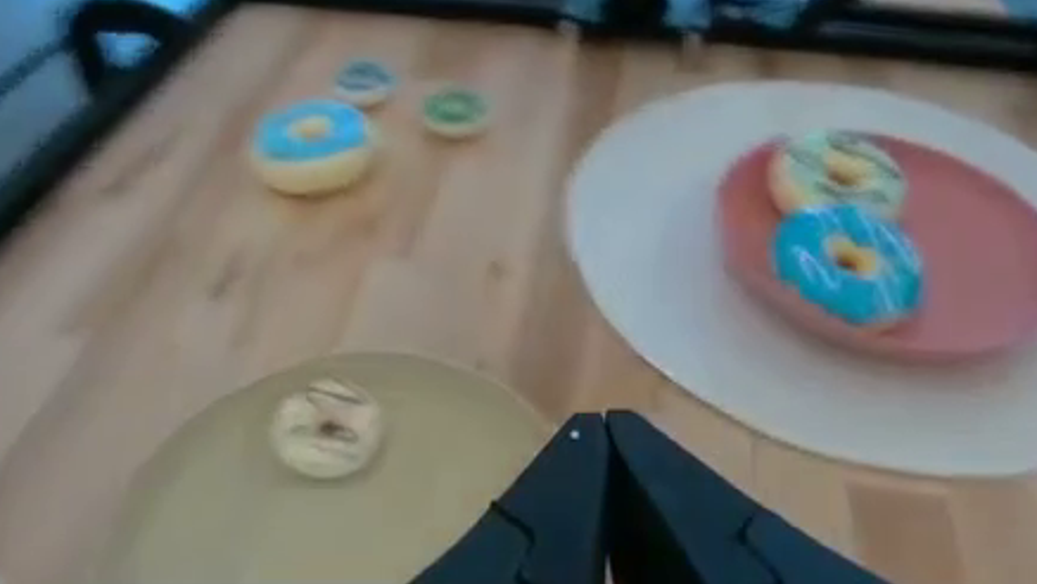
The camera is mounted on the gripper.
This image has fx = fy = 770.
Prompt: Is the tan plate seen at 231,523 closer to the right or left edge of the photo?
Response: left

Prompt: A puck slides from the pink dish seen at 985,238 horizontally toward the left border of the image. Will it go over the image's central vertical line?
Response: yes

